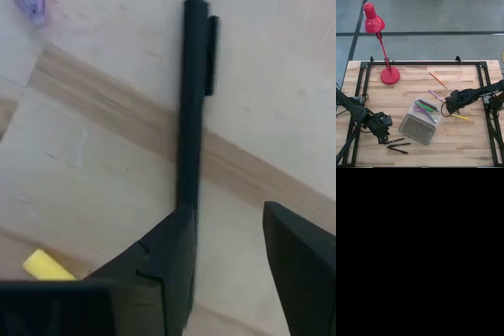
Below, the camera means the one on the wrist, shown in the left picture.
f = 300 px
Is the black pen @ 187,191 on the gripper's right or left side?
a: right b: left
b: left
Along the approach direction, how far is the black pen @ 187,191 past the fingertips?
2.2 centimeters
